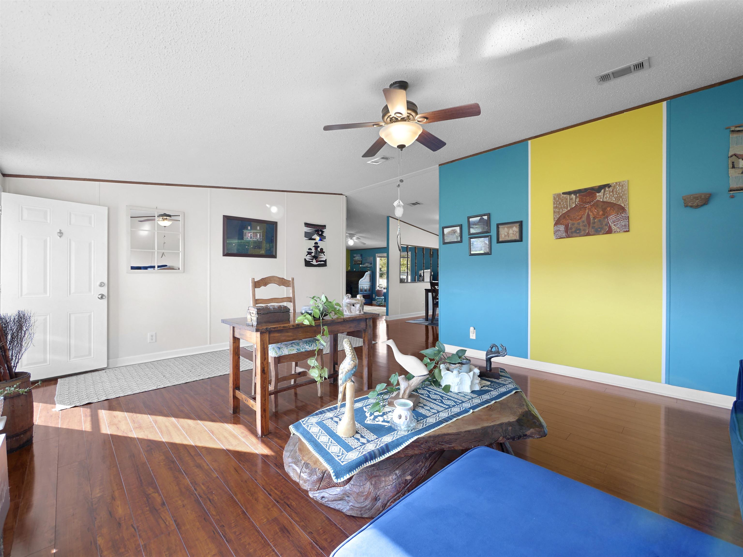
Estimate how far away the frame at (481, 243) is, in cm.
410.3
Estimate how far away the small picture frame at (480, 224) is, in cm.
409.0
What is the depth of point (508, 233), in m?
3.815
